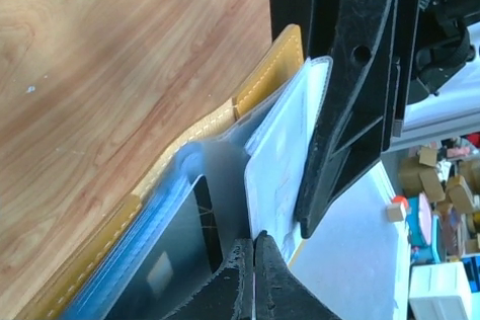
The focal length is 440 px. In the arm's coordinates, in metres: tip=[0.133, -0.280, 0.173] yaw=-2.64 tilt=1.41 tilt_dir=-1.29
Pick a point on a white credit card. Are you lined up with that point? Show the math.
White credit card: at (276, 147)
Spot straight below the gripper: (7, 288)
Error right in the image ≈ -0.013 m, ignoring height (the point only appears right of the landing spot because of the viewpoint)
Error up in the image ≈ 0.026 m
Image right, in the arm's axes = (cos(yaw), sin(yaw)) = (cos(-2.64), sin(-2.64)) = (-0.877, -0.481)
Image up, in the arm's axes = (-sin(yaw), cos(yaw)) = (0.481, -0.877)
Move = error right × image right + error up × image up = -0.013 × (-0.877, -0.481) + 0.026 × (0.481, -0.877) = (0.024, -0.017) m
New position = tip + move = (0.133, -0.280) + (0.024, -0.017) = (0.157, -0.297) m
Length of the move = √(0.024² + (-0.017)²) = 0.029 m
Lined up (within 0.02 m)? 0.029 ≥ 0.02, so no
